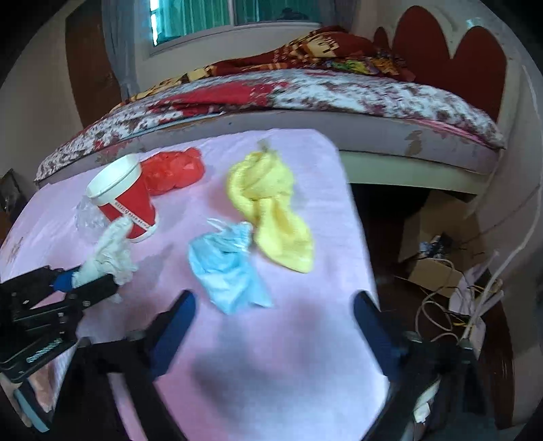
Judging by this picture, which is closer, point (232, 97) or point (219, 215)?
point (219, 215)

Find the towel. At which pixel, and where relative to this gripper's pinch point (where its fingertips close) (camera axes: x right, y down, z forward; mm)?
(110, 254), offset (-134, -19, 3)

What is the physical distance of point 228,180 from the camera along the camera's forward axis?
7.14 inches

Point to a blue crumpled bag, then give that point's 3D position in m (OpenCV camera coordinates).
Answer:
[227,268], at (-0.030, 0.023, 0.133)

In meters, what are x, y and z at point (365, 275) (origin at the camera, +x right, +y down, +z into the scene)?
(0.073, 0.034, 0.153)

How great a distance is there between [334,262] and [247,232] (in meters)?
0.074

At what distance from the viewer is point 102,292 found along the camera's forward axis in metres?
0.121

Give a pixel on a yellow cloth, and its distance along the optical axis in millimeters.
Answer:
(272,204), 177 millimeters

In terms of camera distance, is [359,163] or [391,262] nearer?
[359,163]

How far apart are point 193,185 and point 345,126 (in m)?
0.348

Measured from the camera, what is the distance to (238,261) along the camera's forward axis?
0.141m

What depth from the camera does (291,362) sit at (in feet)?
0.375

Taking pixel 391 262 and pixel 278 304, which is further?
pixel 391 262

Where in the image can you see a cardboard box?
[438, 258]

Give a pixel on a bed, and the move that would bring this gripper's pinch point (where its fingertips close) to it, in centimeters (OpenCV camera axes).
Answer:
[305,92], offset (6.7, -33.9, 23.8)

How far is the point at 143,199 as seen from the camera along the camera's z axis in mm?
183

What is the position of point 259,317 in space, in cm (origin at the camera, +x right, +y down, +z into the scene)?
(-1.0, 5.8, 13.8)

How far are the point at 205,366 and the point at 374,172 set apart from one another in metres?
0.560

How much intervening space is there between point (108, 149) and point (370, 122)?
0.699 meters

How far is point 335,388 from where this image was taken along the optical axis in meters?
0.099

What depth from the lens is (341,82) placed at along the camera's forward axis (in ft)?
1.280

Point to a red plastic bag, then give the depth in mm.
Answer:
(173, 171), 230 mm

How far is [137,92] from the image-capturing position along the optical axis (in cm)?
135.0
